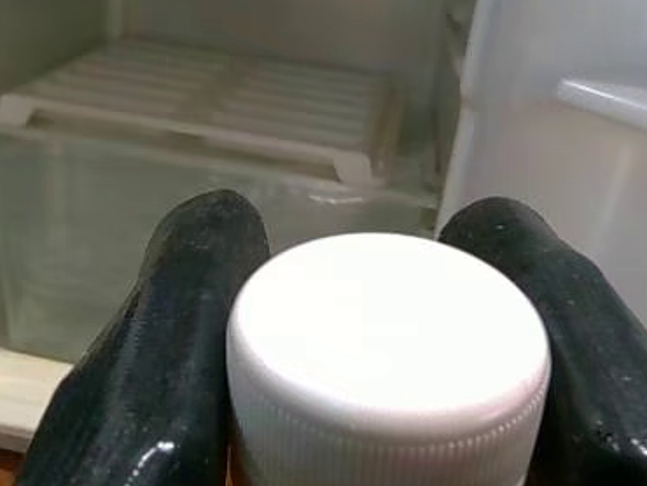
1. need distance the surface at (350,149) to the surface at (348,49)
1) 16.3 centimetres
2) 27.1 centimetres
2
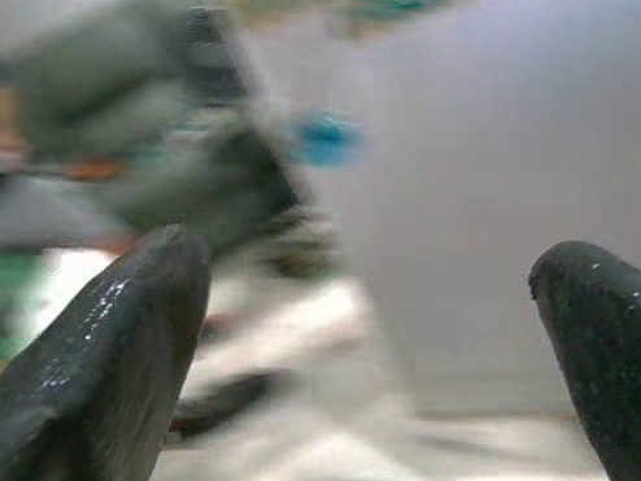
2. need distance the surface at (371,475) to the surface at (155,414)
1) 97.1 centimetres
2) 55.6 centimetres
1
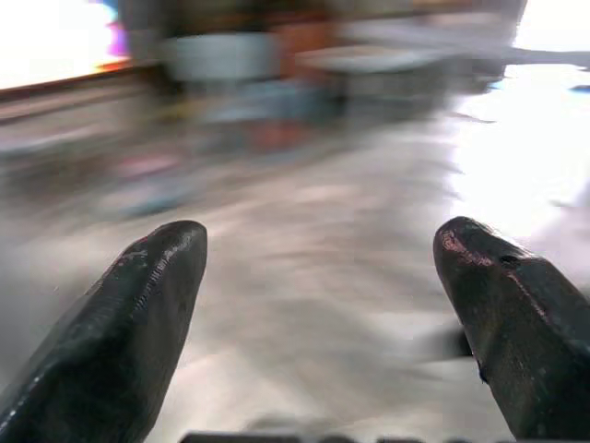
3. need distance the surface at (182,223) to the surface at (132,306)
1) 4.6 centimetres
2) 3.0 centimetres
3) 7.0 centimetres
1
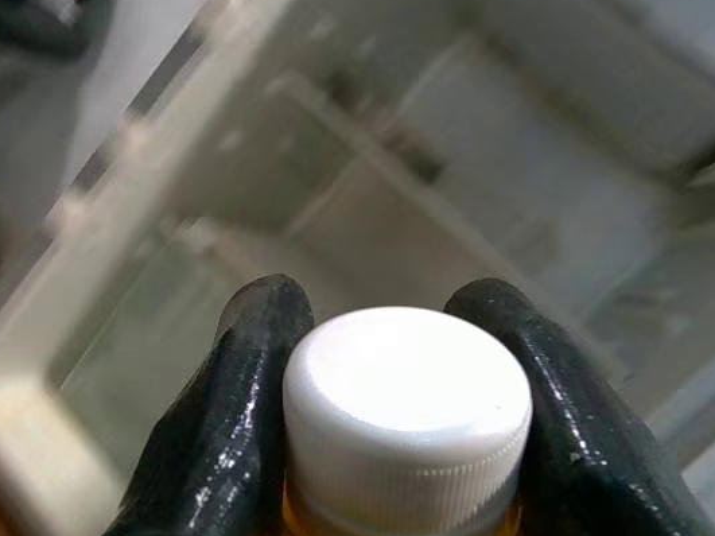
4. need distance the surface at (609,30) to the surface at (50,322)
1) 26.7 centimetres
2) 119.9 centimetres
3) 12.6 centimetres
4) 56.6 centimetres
4
